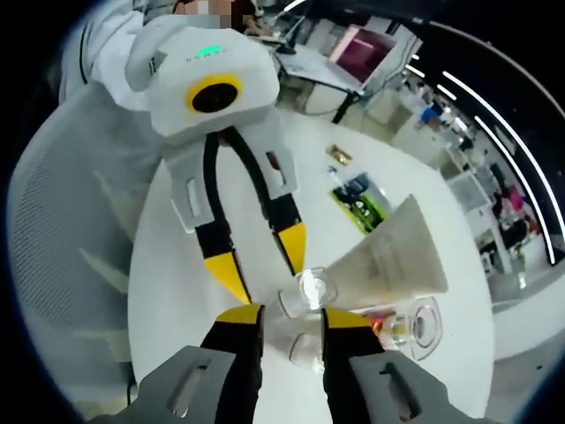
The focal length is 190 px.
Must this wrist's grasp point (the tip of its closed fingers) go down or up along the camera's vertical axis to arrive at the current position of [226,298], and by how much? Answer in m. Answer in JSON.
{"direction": "down", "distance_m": 0.036}

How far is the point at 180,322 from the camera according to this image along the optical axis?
6.32 inches

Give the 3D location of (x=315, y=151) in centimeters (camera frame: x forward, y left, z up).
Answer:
(40.8, -4.8, 15.8)

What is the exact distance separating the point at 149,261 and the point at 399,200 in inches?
21.09

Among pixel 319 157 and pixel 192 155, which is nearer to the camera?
pixel 192 155

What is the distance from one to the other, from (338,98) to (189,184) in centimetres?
192.1

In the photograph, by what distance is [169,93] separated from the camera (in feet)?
0.171

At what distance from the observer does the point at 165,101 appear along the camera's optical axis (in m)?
0.056

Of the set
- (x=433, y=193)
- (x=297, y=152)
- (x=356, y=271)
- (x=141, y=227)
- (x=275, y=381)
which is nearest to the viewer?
(x=356, y=271)

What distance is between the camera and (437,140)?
1.735 m

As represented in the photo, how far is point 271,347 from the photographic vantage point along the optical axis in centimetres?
18.3

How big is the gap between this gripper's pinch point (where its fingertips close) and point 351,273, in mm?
35

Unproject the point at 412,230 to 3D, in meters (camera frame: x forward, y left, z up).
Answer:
(0.093, -0.068, -0.006)

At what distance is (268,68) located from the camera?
66 millimetres

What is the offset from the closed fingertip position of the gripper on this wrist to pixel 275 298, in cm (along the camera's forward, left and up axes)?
(8.9, 3.4, -4.1)

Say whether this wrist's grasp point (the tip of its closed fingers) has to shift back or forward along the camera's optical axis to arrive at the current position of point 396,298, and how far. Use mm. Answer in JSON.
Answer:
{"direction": "back", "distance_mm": 31}

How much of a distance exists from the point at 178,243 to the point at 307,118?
0.473m

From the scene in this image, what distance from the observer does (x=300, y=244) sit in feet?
0.450

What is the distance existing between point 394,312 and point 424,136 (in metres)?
2.778

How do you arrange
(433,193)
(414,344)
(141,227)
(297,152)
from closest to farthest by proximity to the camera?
(414,344) → (141,227) → (297,152) → (433,193)

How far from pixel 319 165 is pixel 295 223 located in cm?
28.1

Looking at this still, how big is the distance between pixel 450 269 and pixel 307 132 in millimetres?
566

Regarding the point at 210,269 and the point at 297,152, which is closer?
the point at 210,269

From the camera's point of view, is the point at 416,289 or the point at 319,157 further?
the point at 319,157

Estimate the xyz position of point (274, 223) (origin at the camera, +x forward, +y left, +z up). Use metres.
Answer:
(0.130, 0.014, -0.002)

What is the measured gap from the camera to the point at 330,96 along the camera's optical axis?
1521 millimetres

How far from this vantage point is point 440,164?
182.2 cm
